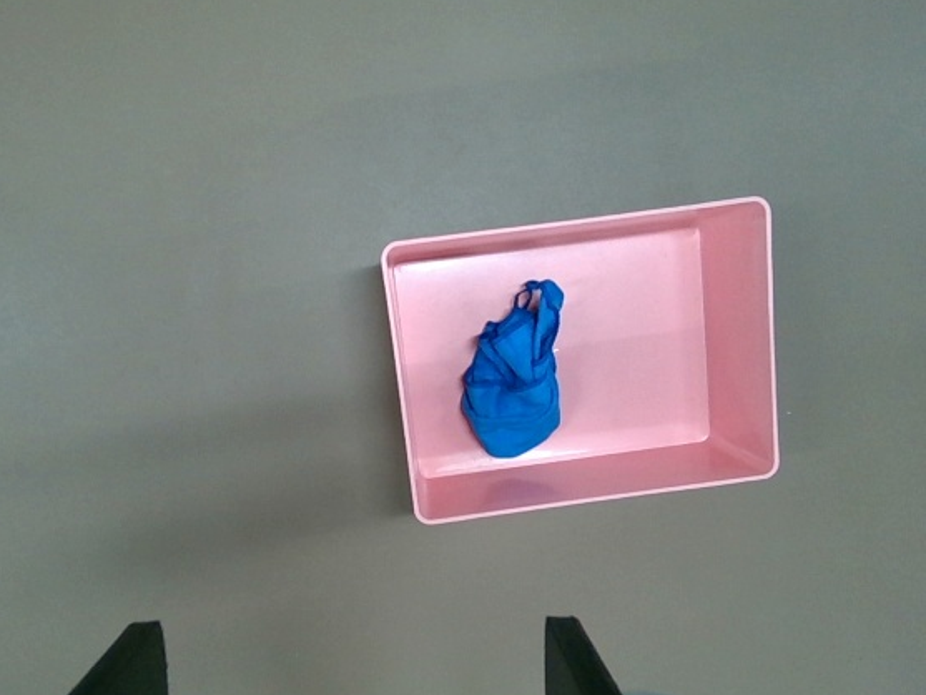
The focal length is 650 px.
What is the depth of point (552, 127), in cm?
59.4
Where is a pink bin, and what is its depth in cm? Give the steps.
Position in the image: (665, 343)
Edges: (400, 384), (771, 338)
Size in the image = sqrt((771 - 400)^2 + (384 - 338)^2) = 374 px
Real size: about 33.0 cm
Depth = focal length * real size / size in the image = 650 * 33.0 / 374 = 57.4 cm
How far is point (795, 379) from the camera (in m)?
0.638
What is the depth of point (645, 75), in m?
0.588
